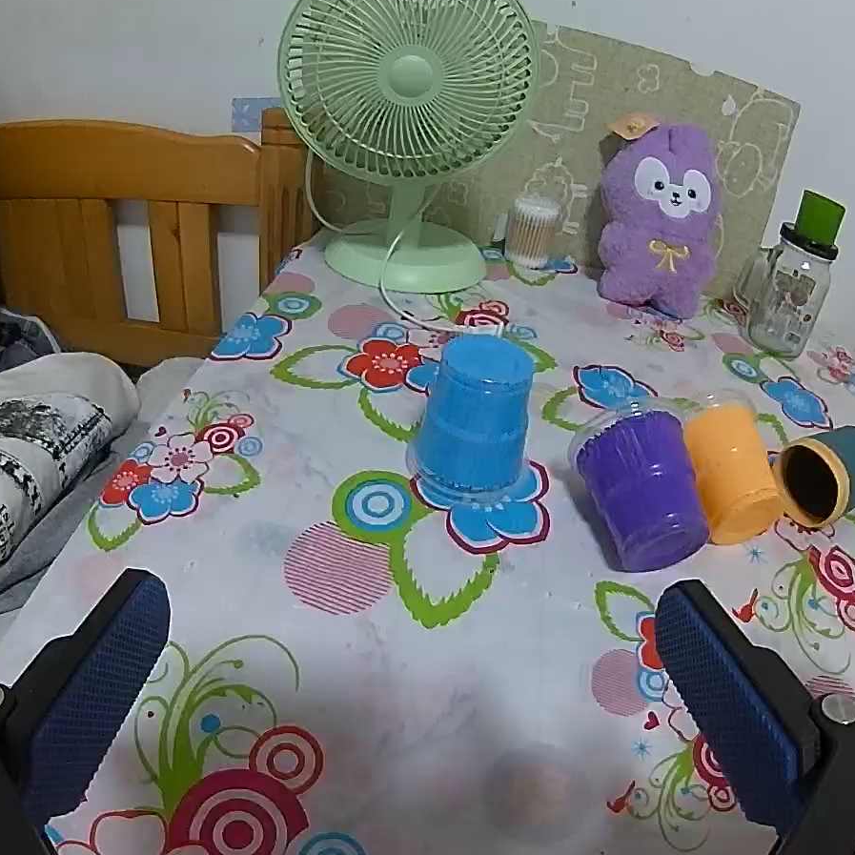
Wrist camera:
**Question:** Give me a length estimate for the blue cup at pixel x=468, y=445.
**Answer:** 0.097 m

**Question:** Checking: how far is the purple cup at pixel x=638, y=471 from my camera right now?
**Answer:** 0.303 m

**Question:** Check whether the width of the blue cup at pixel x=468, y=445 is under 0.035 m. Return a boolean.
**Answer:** false

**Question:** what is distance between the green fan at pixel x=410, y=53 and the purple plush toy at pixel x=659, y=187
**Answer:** 0.314 m

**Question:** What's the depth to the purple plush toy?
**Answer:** 0.560 m

